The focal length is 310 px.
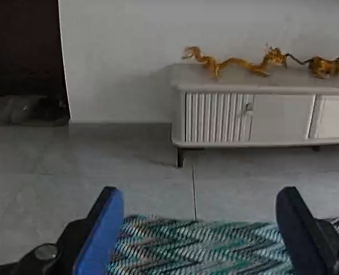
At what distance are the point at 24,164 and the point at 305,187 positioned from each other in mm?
1353

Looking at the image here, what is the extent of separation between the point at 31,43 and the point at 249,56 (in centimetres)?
157.9

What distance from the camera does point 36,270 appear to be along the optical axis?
0.251 ft

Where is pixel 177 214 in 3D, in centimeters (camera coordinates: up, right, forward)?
(-29.2, 2.6, 114.9)

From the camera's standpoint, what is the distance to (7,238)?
3.316 ft

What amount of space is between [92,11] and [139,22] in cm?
24.7

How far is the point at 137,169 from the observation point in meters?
1.416

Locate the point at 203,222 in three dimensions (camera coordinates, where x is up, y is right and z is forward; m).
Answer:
(-0.135, 0.051, 0.469)

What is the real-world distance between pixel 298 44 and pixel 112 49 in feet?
3.070

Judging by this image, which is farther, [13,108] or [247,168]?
[13,108]

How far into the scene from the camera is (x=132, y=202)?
121.3cm

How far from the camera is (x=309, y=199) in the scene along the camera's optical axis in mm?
1176

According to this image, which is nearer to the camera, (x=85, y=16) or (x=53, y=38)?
(x=85, y=16)

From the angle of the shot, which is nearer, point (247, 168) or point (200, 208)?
point (200, 208)

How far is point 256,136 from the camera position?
134.9cm

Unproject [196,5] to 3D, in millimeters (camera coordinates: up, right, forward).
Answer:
(612, 119, 1327)

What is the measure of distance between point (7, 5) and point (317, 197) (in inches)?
91.94

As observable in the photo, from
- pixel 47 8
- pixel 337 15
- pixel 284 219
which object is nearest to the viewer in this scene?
pixel 284 219

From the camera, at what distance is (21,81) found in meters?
2.192

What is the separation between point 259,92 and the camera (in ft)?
4.100

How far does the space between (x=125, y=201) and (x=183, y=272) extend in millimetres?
849

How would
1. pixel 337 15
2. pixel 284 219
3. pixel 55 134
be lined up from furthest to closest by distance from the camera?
pixel 55 134 > pixel 337 15 > pixel 284 219

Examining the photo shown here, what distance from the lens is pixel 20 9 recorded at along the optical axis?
6.315 feet
